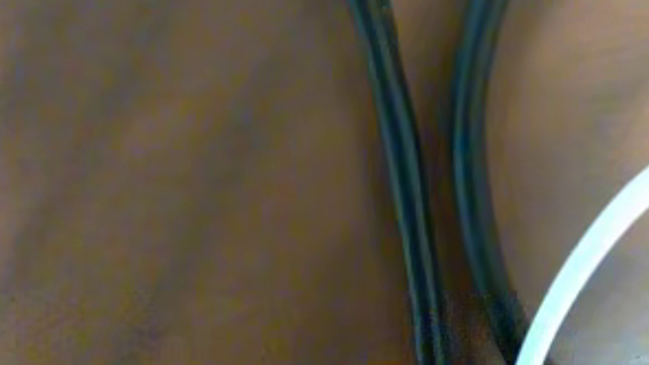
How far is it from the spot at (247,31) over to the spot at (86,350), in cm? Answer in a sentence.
Taking depth into account, the spot at (247,31) and the spot at (86,350) are 4.8 centimetres apart.
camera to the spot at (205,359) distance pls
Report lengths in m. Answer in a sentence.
From the viewpoint of this photo, the spot at (205,359) is 0.099 metres away.
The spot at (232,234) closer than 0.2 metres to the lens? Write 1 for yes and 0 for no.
1
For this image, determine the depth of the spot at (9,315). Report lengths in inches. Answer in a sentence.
From the viewpoint of this photo, the spot at (9,315) is 4.0 inches away.
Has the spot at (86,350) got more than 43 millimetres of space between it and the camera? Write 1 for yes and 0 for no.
1
